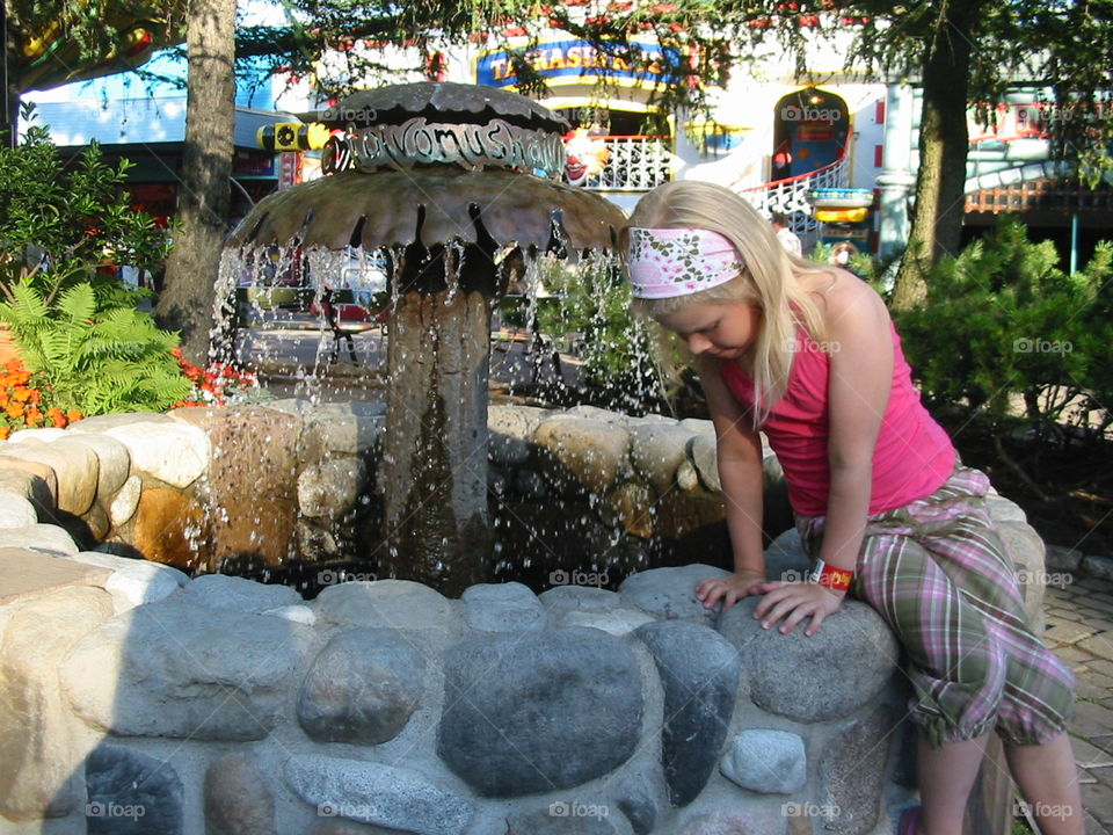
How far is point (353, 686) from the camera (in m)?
1.937
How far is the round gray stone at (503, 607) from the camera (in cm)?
221.5
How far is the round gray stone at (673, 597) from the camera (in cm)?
234.8
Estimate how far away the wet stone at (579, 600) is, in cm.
230.3
